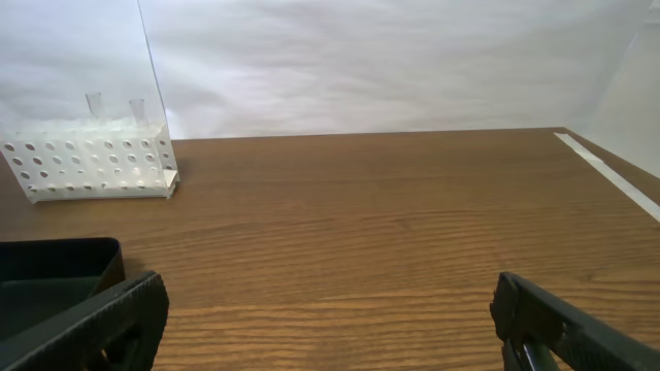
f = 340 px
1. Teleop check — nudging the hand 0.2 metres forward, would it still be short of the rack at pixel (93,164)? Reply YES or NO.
YES
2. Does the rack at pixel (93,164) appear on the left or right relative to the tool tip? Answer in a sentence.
For the rack at pixel (93,164), it's left.
